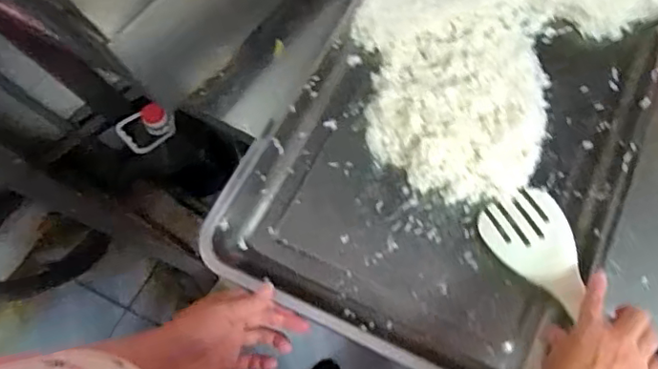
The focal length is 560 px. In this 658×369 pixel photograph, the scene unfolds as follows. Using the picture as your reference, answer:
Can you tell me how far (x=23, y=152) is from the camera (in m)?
1.338

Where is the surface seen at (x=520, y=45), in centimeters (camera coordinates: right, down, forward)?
(24.6, -17.8, 67.8)

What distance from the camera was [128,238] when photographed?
1432 mm

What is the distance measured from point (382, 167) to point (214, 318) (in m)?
0.239

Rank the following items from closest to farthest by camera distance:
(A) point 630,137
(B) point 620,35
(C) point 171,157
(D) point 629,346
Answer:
(D) point 629,346 < (A) point 630,137 < (B) point 620,35 < (C) point 171,157

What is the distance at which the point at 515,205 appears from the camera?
60.4 centimetres

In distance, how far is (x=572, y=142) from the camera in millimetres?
637

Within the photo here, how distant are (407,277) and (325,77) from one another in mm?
255

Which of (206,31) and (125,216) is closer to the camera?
(206,31)

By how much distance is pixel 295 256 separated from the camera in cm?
63.9

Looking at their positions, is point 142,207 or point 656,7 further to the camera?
point 142,207

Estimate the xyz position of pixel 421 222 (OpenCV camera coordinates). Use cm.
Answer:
(10.6, 4.3, 62.9)

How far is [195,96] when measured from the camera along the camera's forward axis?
0.727 meters

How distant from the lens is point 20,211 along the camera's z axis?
1.380 metres

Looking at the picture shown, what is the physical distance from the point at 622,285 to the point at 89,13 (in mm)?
595

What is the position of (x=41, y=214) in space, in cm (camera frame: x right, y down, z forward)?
(-62.8, 5.9, 139.5)

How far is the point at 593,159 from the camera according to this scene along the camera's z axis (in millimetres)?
618

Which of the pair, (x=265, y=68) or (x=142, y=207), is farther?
(x=142, y=207)

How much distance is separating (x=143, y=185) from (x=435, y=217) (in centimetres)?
95.3

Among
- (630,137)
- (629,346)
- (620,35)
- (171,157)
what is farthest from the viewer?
(171,157)

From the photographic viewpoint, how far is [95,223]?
1.420 meters

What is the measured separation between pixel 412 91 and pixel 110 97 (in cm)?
97.1

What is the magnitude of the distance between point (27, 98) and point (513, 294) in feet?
3.665
